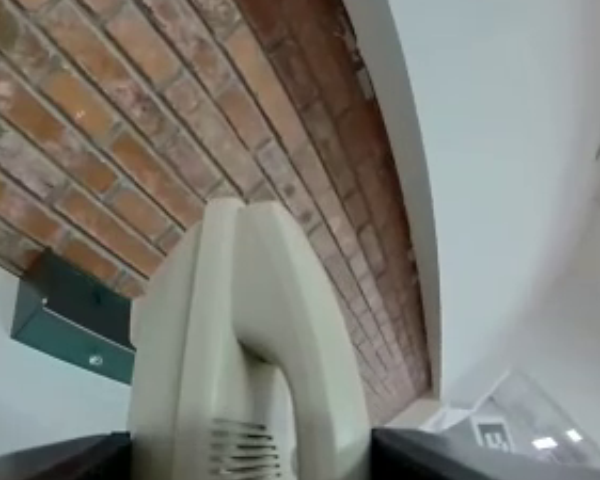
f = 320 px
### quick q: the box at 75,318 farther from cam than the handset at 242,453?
yep

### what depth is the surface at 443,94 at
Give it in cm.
Depth: 55.3 centimeters.

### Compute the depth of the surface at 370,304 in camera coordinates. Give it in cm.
Approximately 109.6 centimeters.

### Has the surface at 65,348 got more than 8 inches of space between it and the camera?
yep

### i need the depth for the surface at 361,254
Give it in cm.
Close to 91.2 centimeters.

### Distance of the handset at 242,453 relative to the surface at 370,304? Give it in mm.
Best guess: 1051 millimeters.

